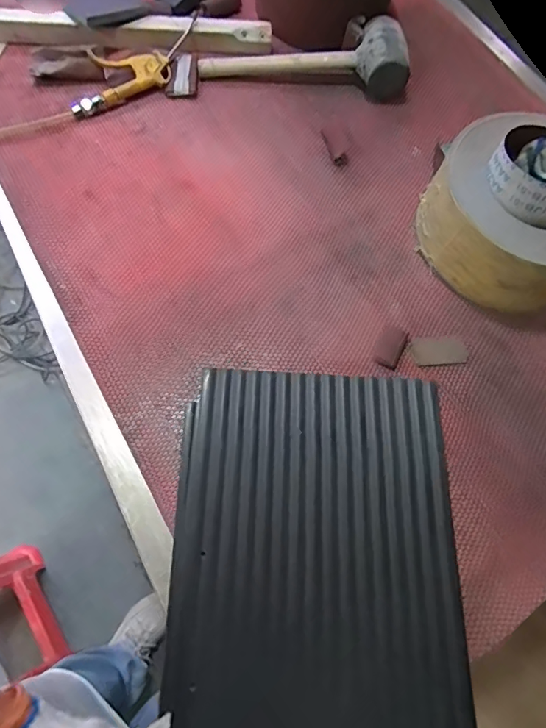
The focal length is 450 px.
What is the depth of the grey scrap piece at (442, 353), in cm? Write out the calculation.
Opposite edges: (410, 353), (468, 350)
True size ≈ 7.8 cm
Size in pixels = sqrt((468 - 410)^2 + (353 - 350)^2) = 58 px
Distance = focal length * true size / size in pixels = 450 * 7.8 / 58 = 60.5 cm
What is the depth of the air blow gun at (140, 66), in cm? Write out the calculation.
Opposite edges: (72, 117), (199, 10)
True size ≈ 27.4 cm
Size in pixels = sqrt((199 - 72)^2 + (117 - 10)^2) = 166 px
Distance = focal length * true size / size in pixels = 450 * 27.4 / 166 = 74.3 cm
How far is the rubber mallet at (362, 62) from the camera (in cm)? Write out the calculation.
Opposite edges: (199, 78), (402, 30)
True size ≈ 34.9 cm
Size in pixels = sqrt((402 - 199)^2 + (78 - 30)^2) = 209 px
Distance = focal length * true size / size in pixels = 450 * 34.9 / 209 = 75.1 cm
